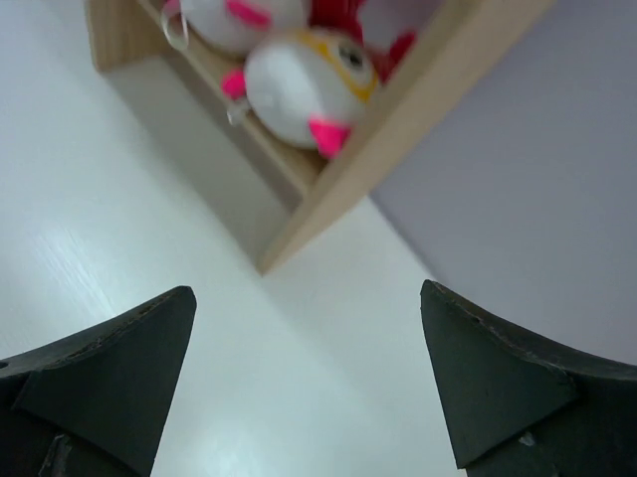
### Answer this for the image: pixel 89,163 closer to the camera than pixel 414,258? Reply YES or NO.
YES

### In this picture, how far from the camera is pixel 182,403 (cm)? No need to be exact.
44 cm

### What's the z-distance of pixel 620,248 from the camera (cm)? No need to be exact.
42 cm

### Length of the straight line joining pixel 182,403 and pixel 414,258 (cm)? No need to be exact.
41 cm

